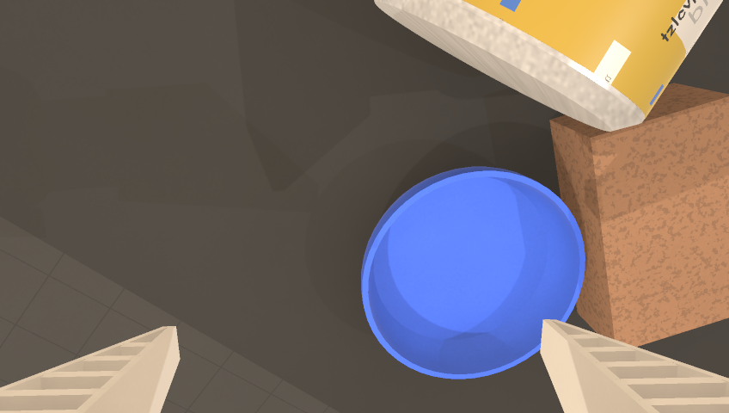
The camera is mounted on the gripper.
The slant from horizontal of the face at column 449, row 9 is 57 deg.
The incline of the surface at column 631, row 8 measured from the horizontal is 10 deg.
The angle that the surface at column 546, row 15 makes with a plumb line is 78 deg.
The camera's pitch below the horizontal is 69 deg.
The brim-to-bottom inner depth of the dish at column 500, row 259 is 0.013 meters.
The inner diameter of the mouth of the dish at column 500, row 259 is 0.062 meters.
